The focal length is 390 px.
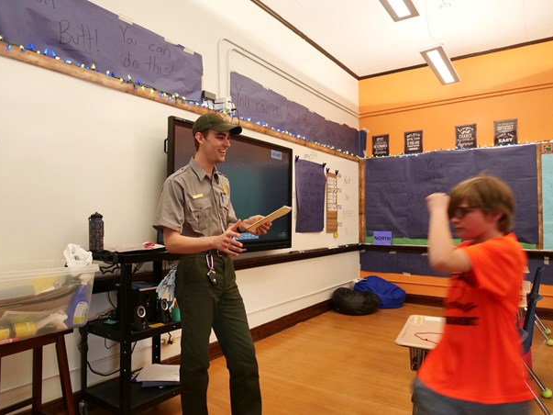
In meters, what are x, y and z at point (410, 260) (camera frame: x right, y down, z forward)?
(1.86, 0.73, 5.48)

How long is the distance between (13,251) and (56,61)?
107 cm

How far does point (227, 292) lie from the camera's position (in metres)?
1.90

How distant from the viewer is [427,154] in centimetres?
540

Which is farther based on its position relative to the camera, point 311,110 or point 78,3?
point 311,110

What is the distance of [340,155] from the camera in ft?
17.6

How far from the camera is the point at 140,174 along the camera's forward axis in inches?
104

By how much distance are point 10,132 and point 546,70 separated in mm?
5532

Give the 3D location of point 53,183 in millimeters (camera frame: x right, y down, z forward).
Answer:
(-1251, -136, 2178)

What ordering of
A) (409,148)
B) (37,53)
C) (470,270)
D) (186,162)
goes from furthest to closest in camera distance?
(409,148)
(186,162)
(37,53)
(470,270)

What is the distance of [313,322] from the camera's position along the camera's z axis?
4448 millimetres

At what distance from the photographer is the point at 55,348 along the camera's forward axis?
2159 mm

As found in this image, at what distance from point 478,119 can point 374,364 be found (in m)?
3.58

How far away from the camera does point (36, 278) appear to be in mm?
1746

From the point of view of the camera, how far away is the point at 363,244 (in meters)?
5.84

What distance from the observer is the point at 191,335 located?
1751 millimetres

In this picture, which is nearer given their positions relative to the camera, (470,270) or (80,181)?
(470,270)

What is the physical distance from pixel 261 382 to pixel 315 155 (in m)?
2.74

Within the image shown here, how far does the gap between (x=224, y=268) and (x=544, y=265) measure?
14.6 feet

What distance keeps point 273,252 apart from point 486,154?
3.11 metres

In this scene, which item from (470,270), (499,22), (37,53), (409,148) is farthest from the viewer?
(409,148)

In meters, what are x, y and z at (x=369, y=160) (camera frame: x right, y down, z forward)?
(1.38, -0.70, 5.86)
